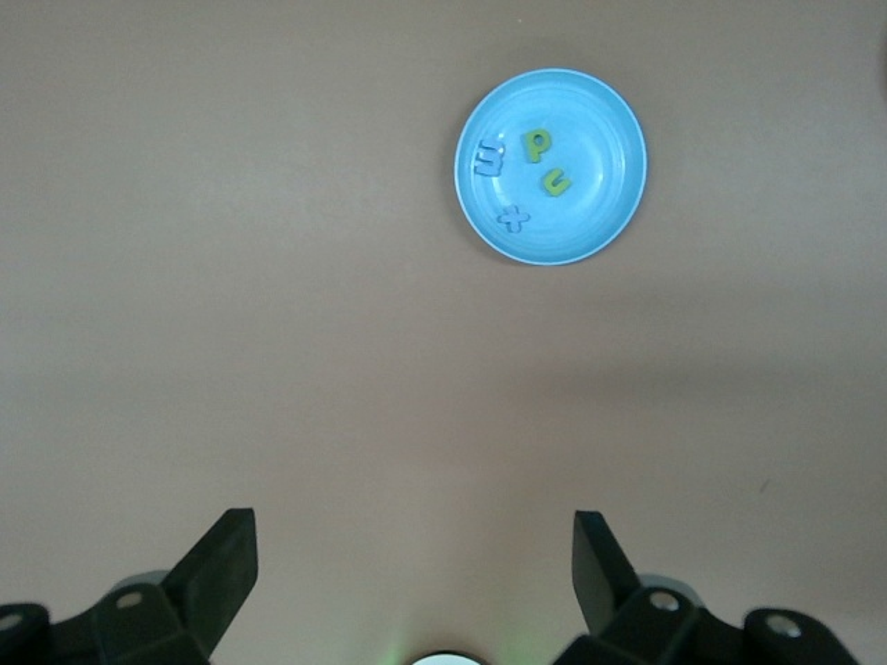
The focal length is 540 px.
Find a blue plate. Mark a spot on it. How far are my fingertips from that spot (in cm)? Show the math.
Where the fingertips would meet: at (414, 541), depth ≈ 16.4 cm
Blue plate: at (552, 151), depth ≈ 58.0 cm
Ahead = object depth - fingertip depth = 58.0 - 16.4 = 41.6 cm
Right of the fingertips ≈ 12.3 cm
Down from the fingertips ≈ -26.5 cm
Straight-line distance = √(ahead² + right² + down²) = √(41.6² + 12.3² + (-26.5)²) = 50.8 cm
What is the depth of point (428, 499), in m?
0.673
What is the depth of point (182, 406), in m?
0.669
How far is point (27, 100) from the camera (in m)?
0.607
